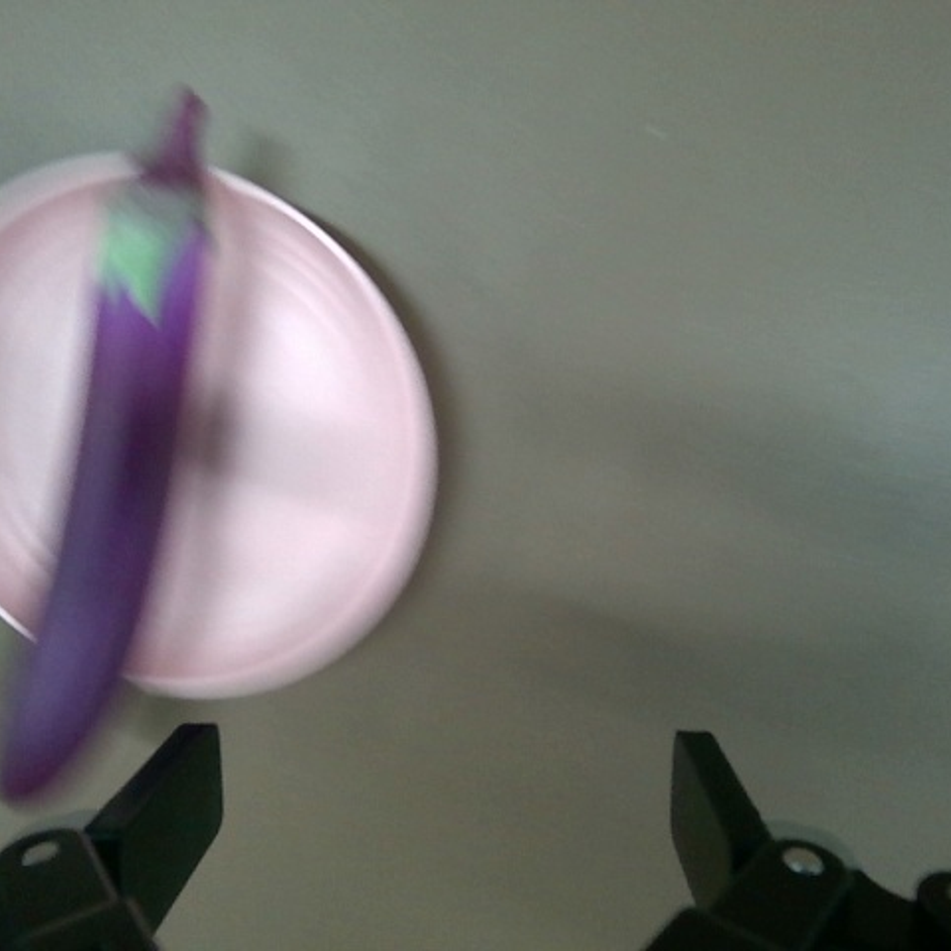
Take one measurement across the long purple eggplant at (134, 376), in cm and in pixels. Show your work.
Actual size ~ 24.1 cm
Endpoints: (49, 784), (193, 95)
Size in the image = sqrt((193 - 49)**2 + (784 - 95)**2) = 704 px
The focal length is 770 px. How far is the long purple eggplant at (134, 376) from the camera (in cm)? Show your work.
Depth = focal length * actual size / size in the image = 770 * 24.1 / 704 = 26.4 cm
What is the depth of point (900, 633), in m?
0.308
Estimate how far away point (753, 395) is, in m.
0.292
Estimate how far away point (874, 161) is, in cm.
27.3
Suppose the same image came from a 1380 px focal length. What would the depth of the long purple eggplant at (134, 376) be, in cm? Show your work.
Depth = focal length * actual size / size in the image = 1380 * 24.1 / 704 = 47.2 cm
